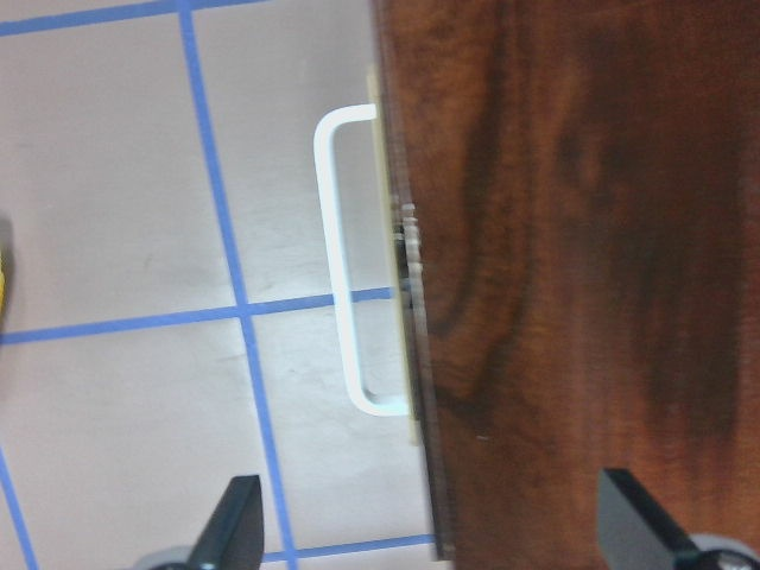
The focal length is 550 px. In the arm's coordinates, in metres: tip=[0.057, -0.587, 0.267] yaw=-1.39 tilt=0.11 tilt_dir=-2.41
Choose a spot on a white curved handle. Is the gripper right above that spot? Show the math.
White curved handle: pixel (349, 115)
Where the gripper would land: (381, 289)
Error right in the image ≈ -0.021 m
Error up in the image ≈ 0.130 m
Image right, in the arm's axes = (cos(yaw), sin(yaw)) = (cos(-1.39), sin(-1.39)) = (0.180, -0.984)
Image up, in the arm's axes = (-sin(yaw), cos(yaw)) = (0.984, 0.180)
Move = error right * image right + error up * image up = -0.021 * (0.180, -0.984) + 0.130 * (0.984, 0.180) = (0.124, 0.044) m
Target = tip + move = (0.057, -0.587) + (0.124, 0.044) = (0.181, -0.543) m
Distance to move = sqrt(0.124^2 + 0.044^2) = 0.132 m
Lined up (within 0.02 m)? 0.132 >= 0.02, so no
